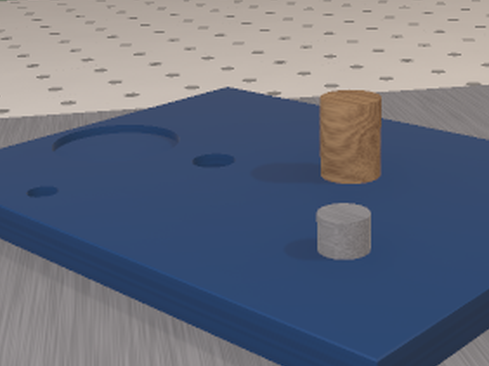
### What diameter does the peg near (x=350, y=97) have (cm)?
Approx. 2.1 cm

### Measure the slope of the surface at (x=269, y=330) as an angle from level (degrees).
Approx. 90 degrees

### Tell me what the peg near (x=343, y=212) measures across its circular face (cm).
Approx. 1.5 cm

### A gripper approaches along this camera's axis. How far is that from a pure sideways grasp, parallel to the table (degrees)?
Approx. 20 degrees

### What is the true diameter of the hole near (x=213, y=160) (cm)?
Approx. 1.7 cm

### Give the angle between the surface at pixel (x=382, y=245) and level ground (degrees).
Approx. 0 degrees

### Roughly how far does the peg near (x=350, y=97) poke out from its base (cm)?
Approx. 2.8 cm

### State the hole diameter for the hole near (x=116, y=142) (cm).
Approx. 5.1 cm

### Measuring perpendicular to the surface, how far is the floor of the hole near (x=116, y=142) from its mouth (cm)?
Approx. 0.4 cm

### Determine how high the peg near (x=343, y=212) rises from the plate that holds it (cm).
Approx. 1.1 cm

